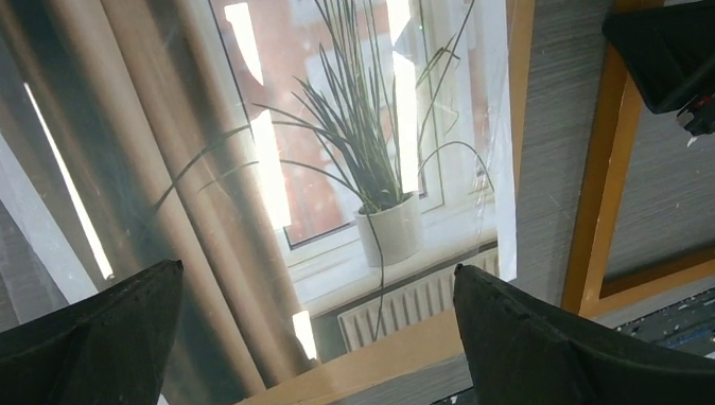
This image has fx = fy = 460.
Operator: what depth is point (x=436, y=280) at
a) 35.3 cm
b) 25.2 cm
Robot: a
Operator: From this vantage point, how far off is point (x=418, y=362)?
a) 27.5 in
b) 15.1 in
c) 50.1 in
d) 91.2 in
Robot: b
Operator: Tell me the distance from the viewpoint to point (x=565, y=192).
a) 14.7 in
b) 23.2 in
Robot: a
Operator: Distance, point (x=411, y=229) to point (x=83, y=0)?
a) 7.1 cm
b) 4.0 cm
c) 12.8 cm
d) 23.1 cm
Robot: d
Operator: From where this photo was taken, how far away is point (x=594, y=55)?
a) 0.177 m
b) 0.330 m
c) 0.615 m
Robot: b
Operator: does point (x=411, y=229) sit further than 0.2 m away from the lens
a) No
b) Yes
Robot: b
